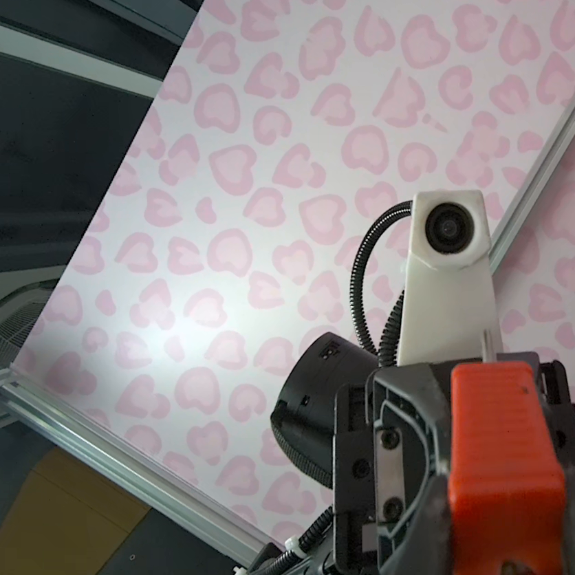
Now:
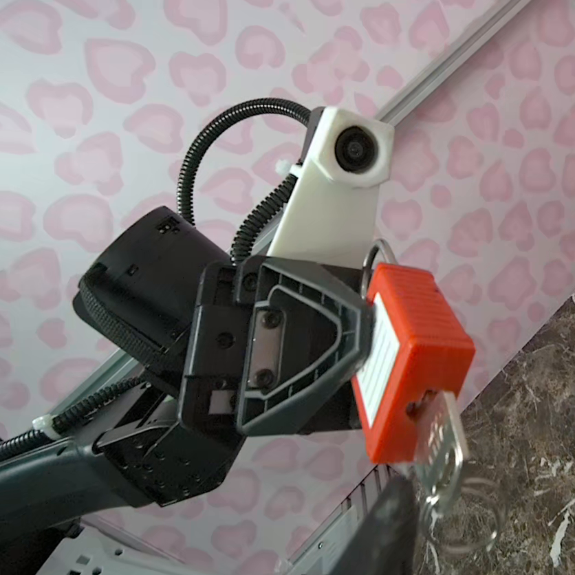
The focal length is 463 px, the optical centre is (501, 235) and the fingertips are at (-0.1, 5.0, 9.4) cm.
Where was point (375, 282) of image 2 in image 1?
[453, 392]
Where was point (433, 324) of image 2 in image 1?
[499, 453]
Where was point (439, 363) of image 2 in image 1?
[506, 518]
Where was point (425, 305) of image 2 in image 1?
[498, 420]
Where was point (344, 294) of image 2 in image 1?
[431, 409]
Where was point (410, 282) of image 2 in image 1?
[489, 386]
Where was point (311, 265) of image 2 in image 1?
[421, 370]
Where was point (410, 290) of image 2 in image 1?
[483, 400]
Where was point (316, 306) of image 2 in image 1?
[413, 424]
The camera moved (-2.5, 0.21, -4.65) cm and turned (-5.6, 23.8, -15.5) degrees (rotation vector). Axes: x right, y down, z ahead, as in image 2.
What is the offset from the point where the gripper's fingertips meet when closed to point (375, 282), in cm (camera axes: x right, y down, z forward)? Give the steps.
Same point in image 1: (453, 392)
Lens distortion: small
With the camera's turn undone = (453, 392) rotated by (5.6, -23.8, 15.5) degrees = (201, 315)
Parallax in x = 201 − 375 = -174 px
Pixels from centre = 201 − 501 = -300 px
Depth = (focal length × move right − pixels from centre × move ahead) ÷ parallax = (463 × (-2.5) − (-300) × (-4.65)) ÷ (-174) = (-1157.5 − 1395) ÷ (-174) = -2552.5 ÷ (-174) = 14.7 cm
Right of the camera = (x − centre x) × depth ÷ focal length = (375 − 501) × 14.7 ÷ 463 = -4.0 cm
Down from the camera = (y − centre y) × depth ÷ focal length = (282 − 235) × 14.7 ÷ 463 = 1.5 cm
Offset = (right, down, depth) − fingertips = (-4.0, 1.5, 14.7) − (-0.1, 5.0, 9.4) = (-3.9, -3.5, 5.3) cm
Between the fingers? no
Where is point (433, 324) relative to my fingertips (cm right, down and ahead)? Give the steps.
Same point in image 1: (499, 453)
Lens distortion: small
With the camera's turn undone = (499, 453) rotated by (5.6, -23.8, 15.5) degrees = (241, 386)
Parallax in x = 241 − 433 = -192 px
Pixels from centre = 241 − 501 = -260 px
Depth = (focal length × move right − pixels from centre × move ahead) ÷ parallax = (463 × (-2.5) − (-260) × (-4.65)) ÷ (-192) = (-1157.5 − 1209) ÷ (-192) = -2366.5 ÷ (-192) = 12.3 cm
Right of the camera ≈ -1.8 cm
Down from the camera ≈ 2.2 cm
Offset = (right, down, depth) − fingertips = (-1.8, 2.2, 12.3) − (-0.1, 5.0, 9.4) = (-1.7, -2.8, 2.9) cm
Between the fingers? no
